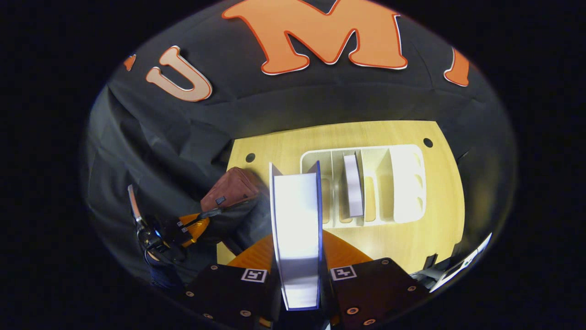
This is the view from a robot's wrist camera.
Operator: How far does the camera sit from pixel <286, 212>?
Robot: approx. 0.103 m
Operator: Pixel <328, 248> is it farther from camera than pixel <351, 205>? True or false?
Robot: false
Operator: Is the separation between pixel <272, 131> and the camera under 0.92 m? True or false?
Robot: true
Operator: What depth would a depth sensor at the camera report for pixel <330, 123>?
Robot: approx. 0.606 m
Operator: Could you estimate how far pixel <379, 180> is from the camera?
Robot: approx. 0.464 m
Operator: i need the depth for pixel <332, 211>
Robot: approx. 0.488 m
